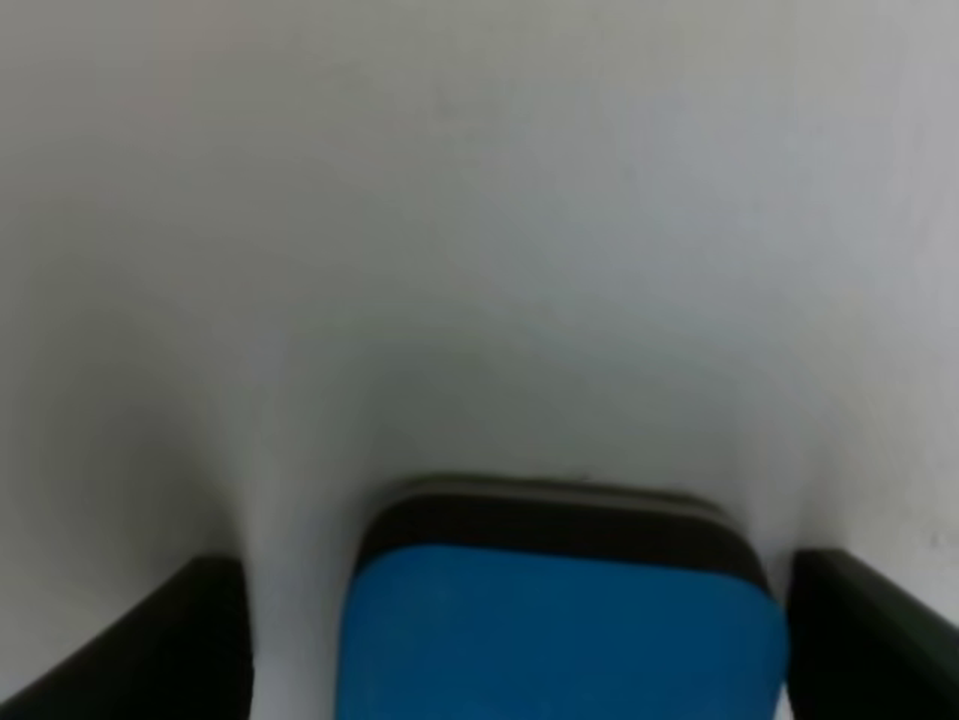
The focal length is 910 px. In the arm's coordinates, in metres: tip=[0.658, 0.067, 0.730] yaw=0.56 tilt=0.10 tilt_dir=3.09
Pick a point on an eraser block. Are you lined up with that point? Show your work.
Eraser block: pixel (558, 627)
Spot straight below the gripper: (511, 586)
Offset right in the picture ≈ 0.006 m
Offset up in the picture ≈ 0.011 m (measured parallel to the ground, though from here the point appears below the landing spot)
Picture right, in the arm's axes = (cos(yaw), sin(yaw)) = (cos(0.56), sin(0.56)) = (0.847, 0.531)
Picture up, in the arm's axes = (-sin(yaw), cos(yaw)) = (-0.531, 0.847)
Move = offset right · picture right + offset up · picture up = 0.006 · (0.847, 0.531) + 0.011 · (-0.531, 0.847) = (-0.001, 0.013) m
Goal = tip + move = (0.658, 0.067) + (-0.001, 0.013) = (0.657, 0.080) m
Length of the move = √((-0.001)² + 0.013²) = 0.013 m
Lined up (within 0.02 m)? 0.013 < 0.02, so yes
